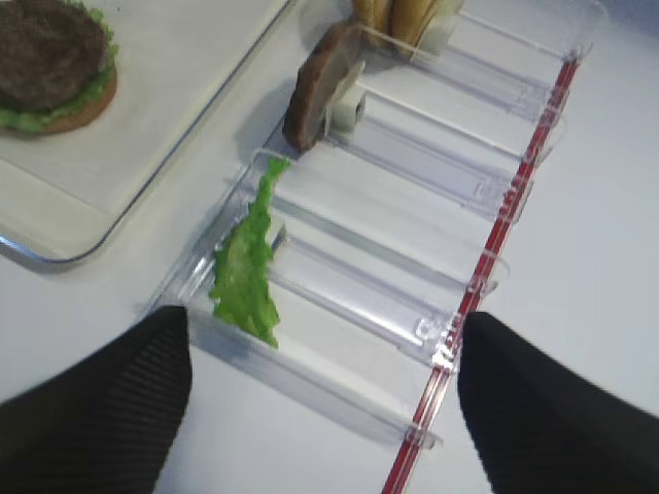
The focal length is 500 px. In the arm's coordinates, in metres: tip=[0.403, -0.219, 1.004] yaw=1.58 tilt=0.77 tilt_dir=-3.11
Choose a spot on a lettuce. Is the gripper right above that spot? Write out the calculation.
Lettuce: pixel (241, 293)
Going straight down, the gripper lands at: (334, 396)
Gap right in the image ≈ -0.052 m
Gap up in the image ≈ 0.050 m
Image right, in the arm's axes = (cos(yaw), sin(yaw)) = (cos(1.58), sin(1.58)) = (-0.009, 1.000)
Image up, in the arm's axes = (-sin(yaw), cos(yaw)) = (-1.000, -0.009)
Move = gap right × image right + gap up × image up = -0.052 × (-0.009, 1.000) + 0.050 × (-1.000, -0.009) = (-0.050, -0.052) m
New position = tip + move = (0.403, -0.219) + (-0.050, -0.052) = (0.353, -0.271) m
Length of the move = √((-0.050)² + (-0.052)²) = 0.072 m
Lined up (within 0.02 m)? 0.072 ≥ 0.02, so no
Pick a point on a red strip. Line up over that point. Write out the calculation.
Red strip: pixel (436, 388)
Going straight down, the gripper lands at: (334, 396)
Gap right in the image ≈ 0.063 m
Gap up in the image ≈ 0.005 m
Image right, in the arm's axes = (cos(yaw), sin(yaw)) = (cos(1.58), sin(1.58)) = (-0.009, 1.000)
Image up, in the arm's axes = (-sin(yaw), cos(yaw)) = (-1.000, -0.009)
Move = gap right × image right + gap up × image up = 0.063 × (-0.009, 1.000) + 0.005 × (-1.000, -0.009) = (-0.006, 0.063) m
New position = tip + move = (0.403, -0.219) + (-0.006, 0.063) = (0.397, -0.156) m
Length of the move = √((-0.006)² + 0.063²) = 0.063 m
Lined up already (within 0.02 m)? 0.063 ≥ 0.02, so no
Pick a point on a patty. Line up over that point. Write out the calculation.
Patty: pixel (54, 46)
Going straight down, the gripper lands at: (334, 396)
Gap right in the image ≈ -0.190 m
Gap up in the image ≈ 0.222 m
Image right, in the arm's axes = (cos(yaw), sin(yaw)) = (cos(1.58), sin(1.58)) = (-0.009, 1.000)
Image up, in the arm's axes = (-sin(yaw), cos(yaw)) = (-1.000, -0.009)
Move = gap right × image right + gap up × image up = -0.190 × (-0.009, 1.000) + 0.222 × (-1.000, -0.009) = (-0.220, -0.192) m
New position = tip + move = (0.403, -0.219) + (-0.220, -0.192) = (0.183, -0.411) m
Length of the move = √((-0.220)² + (-0.192)²) = 0.292 m
Lined up already (within 0.02 m)? 0.292 ≥ 0.02, so no
